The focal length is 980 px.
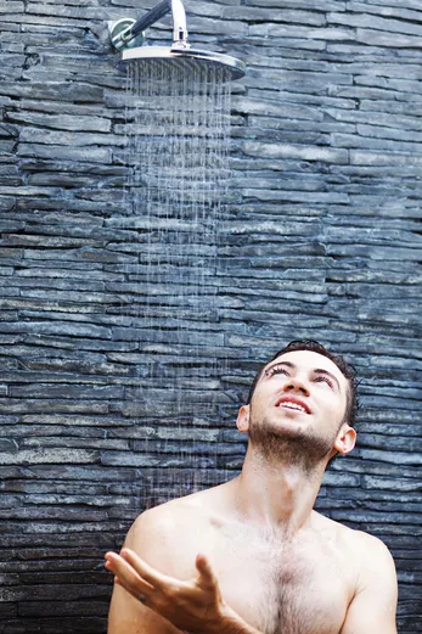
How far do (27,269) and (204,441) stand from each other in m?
0.70

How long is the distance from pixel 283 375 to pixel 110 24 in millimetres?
1145

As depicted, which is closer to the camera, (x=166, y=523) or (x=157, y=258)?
(x=166, y=523)

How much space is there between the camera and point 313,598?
2.17 metres

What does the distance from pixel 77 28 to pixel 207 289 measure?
834 millimetres

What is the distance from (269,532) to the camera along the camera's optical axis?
225 centimetres

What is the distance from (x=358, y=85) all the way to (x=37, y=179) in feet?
3.37

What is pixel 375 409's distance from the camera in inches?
116

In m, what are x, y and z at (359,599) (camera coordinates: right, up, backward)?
(0.33, -0.63, -2.22)

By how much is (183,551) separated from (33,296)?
942mm

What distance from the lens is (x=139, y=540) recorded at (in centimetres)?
215

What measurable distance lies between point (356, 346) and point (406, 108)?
758 millimetres

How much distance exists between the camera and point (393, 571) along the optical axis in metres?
2.32

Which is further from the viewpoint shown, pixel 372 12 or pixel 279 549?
pixel 372 12

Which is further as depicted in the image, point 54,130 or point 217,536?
point 54,130

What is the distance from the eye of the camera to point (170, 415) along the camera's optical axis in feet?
9.22

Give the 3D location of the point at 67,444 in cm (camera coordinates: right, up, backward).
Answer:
(-40, -36, -273)

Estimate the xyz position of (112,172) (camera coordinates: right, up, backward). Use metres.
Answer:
(-0.28, 0.42, -2.81)

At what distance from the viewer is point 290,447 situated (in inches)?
88.0

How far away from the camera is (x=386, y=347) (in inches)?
117

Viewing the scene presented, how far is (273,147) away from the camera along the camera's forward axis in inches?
115
